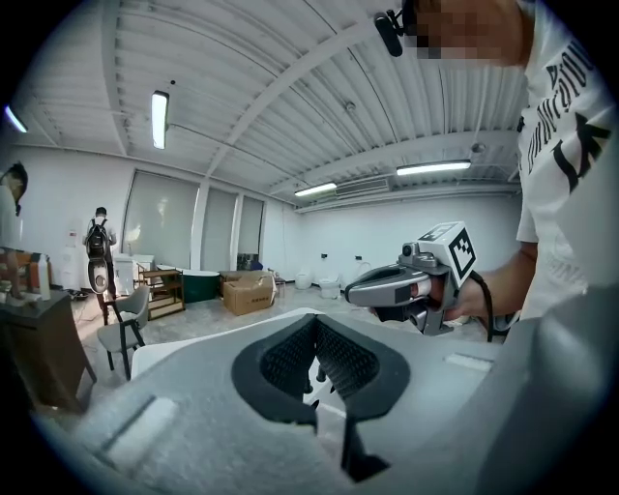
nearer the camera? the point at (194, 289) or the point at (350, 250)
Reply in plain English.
Between the point at (194, 289) and the point at (350, 250), the one more in the foreground is the point at (194, 289).

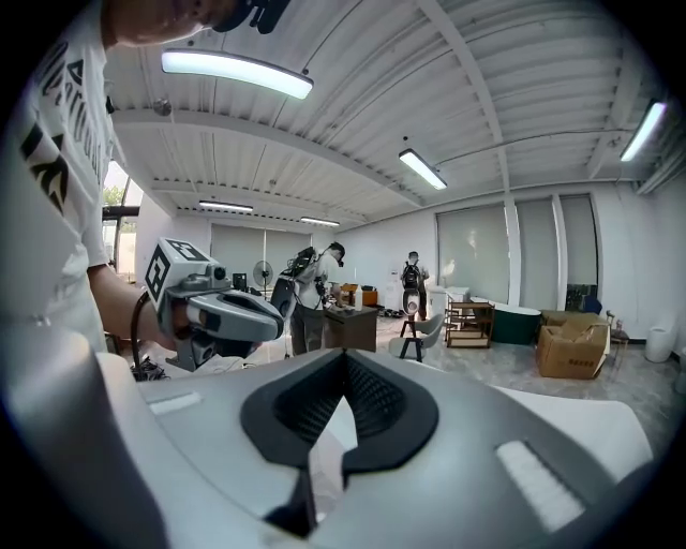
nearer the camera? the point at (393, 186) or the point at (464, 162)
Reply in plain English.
Between the point at (393, 186) and the point at (464, 162), the one more in the foreground is the point at (464, 162).

